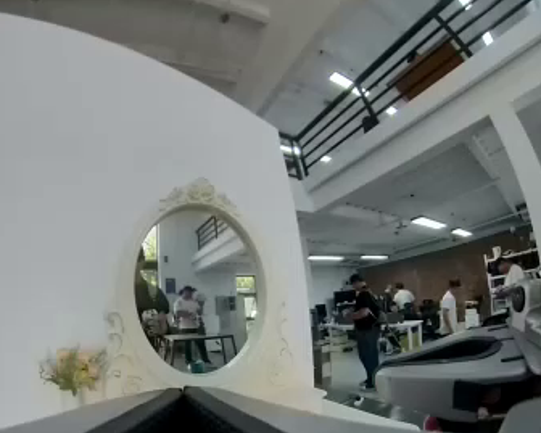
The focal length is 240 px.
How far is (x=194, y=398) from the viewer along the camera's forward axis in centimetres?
8.0

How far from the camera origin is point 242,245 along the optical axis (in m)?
0.94

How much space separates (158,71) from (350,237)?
5.16m

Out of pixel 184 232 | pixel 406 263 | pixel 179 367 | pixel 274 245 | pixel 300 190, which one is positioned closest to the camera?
pixel 179 367

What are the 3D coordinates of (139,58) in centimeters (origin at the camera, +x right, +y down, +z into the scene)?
(-56.4, -80.0, 99.2)

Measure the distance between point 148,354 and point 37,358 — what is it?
326 mm

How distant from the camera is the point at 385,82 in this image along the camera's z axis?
3.56 meters

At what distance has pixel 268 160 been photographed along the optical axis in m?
1.20

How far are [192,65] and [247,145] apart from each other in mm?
4514

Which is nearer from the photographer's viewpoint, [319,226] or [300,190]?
[300,190]

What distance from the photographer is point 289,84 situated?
15.923 ft

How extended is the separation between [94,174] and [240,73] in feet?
17.35

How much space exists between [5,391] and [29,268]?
0.38 meters

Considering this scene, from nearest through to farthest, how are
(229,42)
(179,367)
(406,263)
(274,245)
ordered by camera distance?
1. (179,367)
2. (274,245)
3. (229,42)
4. (406,263)

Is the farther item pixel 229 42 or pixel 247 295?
pixel 229 42

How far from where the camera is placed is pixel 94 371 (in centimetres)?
41.7

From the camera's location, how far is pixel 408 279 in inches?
271.62

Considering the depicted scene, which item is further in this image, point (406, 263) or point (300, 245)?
point (406, 263)

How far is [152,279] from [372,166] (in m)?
2.94

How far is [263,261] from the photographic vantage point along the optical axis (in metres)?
0.91

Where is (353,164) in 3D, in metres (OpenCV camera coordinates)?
(1.041, -0.645, 3.203)

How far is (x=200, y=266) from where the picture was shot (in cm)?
79.3

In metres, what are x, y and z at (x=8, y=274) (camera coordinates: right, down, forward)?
(-0.704, 0.135, 0.401)
